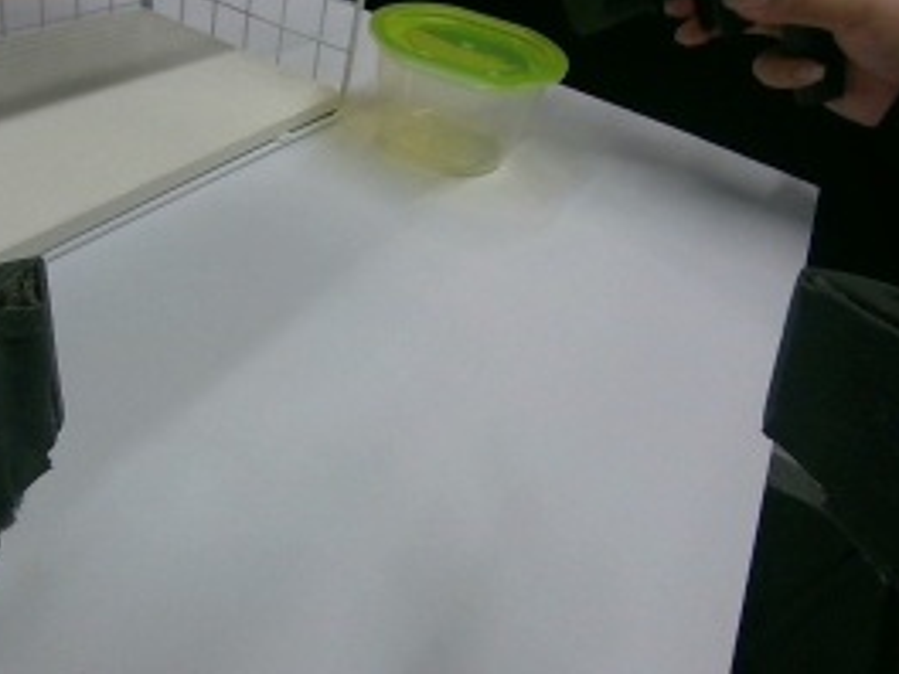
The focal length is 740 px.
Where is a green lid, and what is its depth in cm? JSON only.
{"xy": [492, 52], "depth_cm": 38.2}
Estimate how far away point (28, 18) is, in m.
0.45
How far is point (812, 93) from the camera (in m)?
0.39
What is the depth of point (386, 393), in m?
0.25
